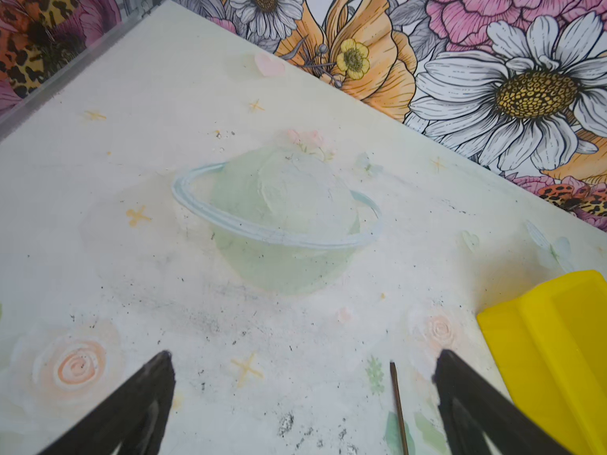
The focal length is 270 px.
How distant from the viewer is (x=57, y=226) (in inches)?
10.24

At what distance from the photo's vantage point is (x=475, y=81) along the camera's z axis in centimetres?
41.6

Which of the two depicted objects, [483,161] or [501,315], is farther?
[483,161]

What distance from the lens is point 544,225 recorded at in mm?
495

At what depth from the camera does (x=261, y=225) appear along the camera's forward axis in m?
0.32

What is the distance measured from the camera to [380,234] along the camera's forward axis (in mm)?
372

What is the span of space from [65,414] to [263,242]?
207 millimetres

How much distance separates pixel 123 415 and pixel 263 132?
35.5 cm

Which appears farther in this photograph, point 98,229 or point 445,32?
point 445,32

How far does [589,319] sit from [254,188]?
0.50m

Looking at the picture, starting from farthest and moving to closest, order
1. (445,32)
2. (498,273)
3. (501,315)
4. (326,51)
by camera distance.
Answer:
(326,51), (498,273), (445,32), (501,315)

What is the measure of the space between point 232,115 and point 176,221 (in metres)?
0.17

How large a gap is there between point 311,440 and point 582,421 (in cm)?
26.7

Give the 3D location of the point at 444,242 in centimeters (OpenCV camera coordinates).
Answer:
(21.4, 2.1, 40.2)

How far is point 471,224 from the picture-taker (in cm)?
43.6

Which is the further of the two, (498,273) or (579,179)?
(579,179)

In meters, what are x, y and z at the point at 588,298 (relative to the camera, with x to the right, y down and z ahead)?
(0.400, 0.093, 0.371)

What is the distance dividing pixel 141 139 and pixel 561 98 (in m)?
0.61

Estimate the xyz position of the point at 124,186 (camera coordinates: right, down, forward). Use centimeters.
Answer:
(-19.4, -4.3, 29.3)

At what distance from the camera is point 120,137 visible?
313 mm

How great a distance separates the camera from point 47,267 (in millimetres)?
246

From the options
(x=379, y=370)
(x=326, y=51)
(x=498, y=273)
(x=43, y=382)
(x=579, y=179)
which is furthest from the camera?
(x=579, y=179)

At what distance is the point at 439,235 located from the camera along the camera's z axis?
0.41 meters
